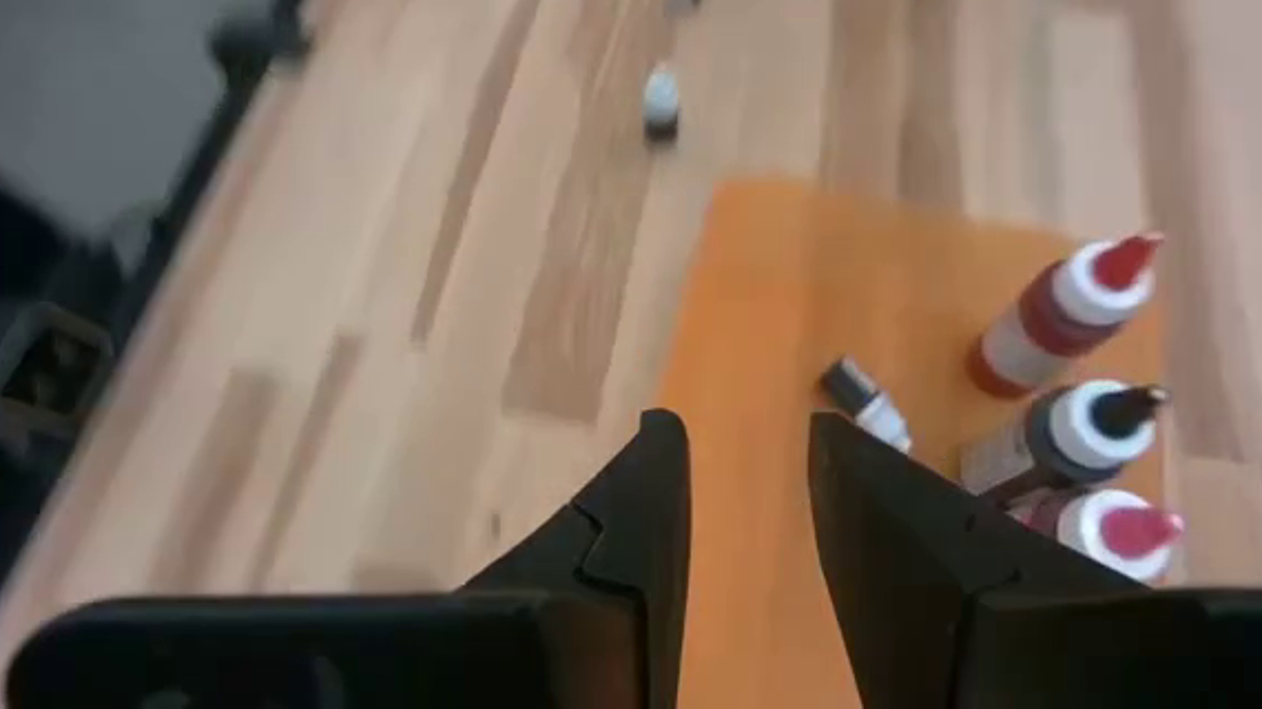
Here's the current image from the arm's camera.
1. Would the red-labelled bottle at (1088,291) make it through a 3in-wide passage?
yes
